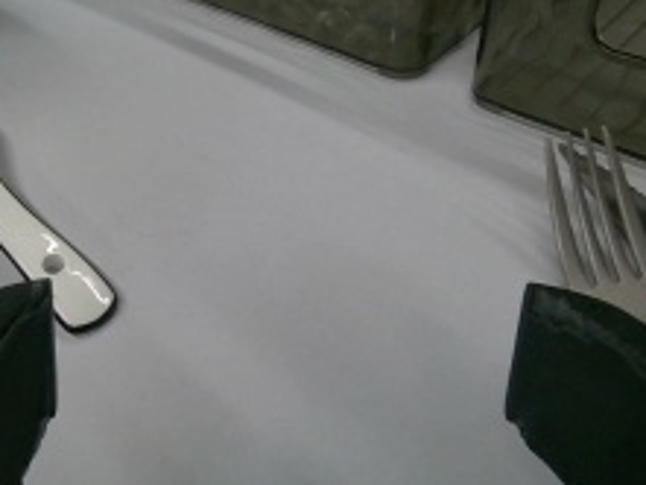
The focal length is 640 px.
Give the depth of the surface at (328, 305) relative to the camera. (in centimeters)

The depth of the surface at (328, 305) is 17.0 centimeters.

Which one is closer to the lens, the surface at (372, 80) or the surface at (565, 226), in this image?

Comparing how far the surface at (372, 80) and the surface at (565, 226) are from the camera, the nearer is the surface at (565, 226).

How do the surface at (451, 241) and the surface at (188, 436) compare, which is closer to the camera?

Of the surface at (188, 436) and the surface at (451, 241), the one nearer the lens is the surface at (188, 436).

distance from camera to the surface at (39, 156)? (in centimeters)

The surface at (39, 156) has a depth from the camera of 21.8 centimeters.

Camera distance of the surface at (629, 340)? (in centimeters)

The image puts the surface at (629, 340) at a depth of 8.2 centimeters.

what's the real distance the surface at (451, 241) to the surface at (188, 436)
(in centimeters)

As the crow flies, the surface at (451, 241) to the surface at (188, 436) is 9.1 centimeters.

